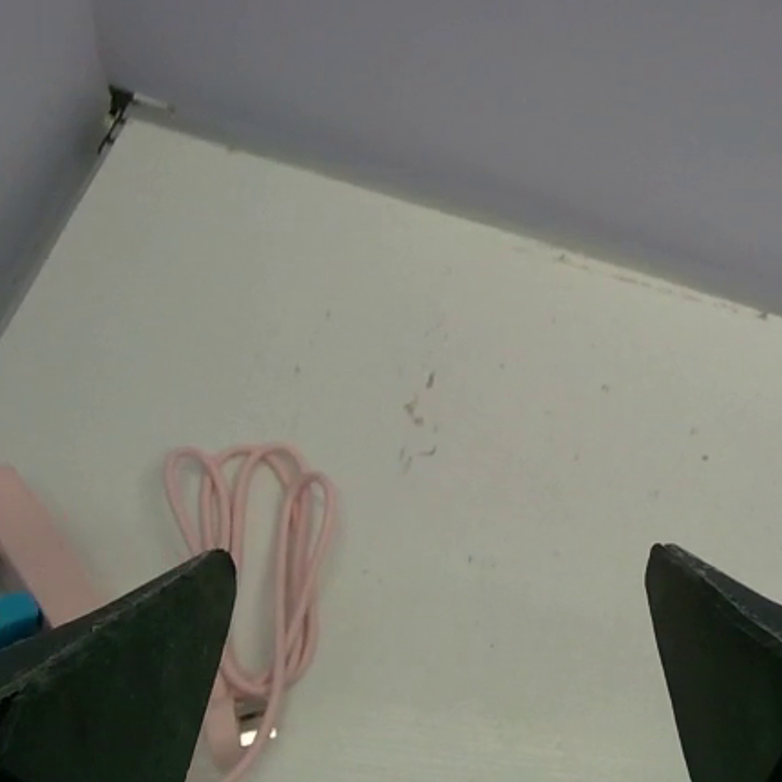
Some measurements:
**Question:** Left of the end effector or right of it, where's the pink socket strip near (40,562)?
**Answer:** That's left.

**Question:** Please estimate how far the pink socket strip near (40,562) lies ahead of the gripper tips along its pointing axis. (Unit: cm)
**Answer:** 13.0 cm from the fingertips.

